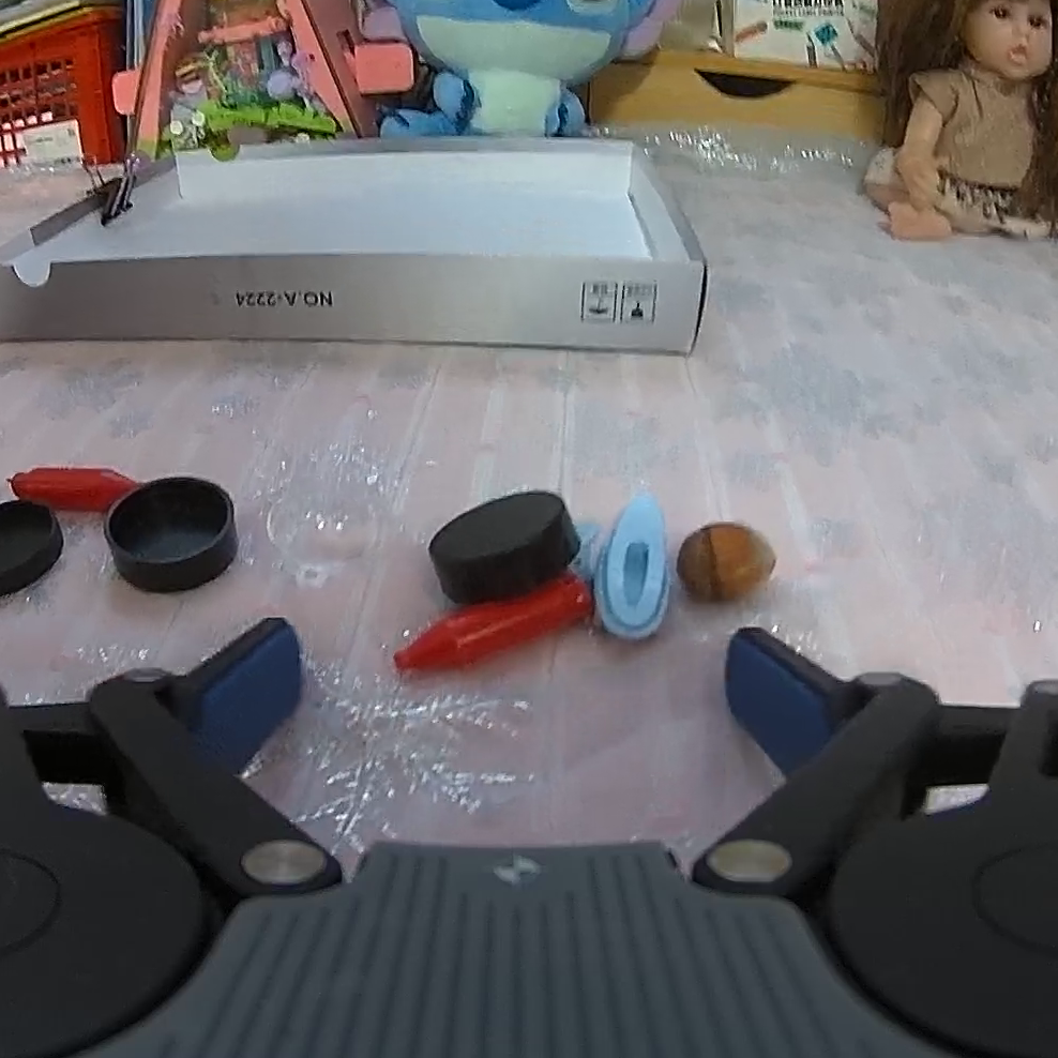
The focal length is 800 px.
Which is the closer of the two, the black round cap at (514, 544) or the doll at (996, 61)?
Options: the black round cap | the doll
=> the black round cap
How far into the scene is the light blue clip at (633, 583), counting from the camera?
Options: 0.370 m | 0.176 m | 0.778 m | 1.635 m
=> 0.176 m
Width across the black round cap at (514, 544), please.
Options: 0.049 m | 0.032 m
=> 0.032 m
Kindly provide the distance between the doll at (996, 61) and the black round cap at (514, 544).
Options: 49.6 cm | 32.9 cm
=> 49.6 cm
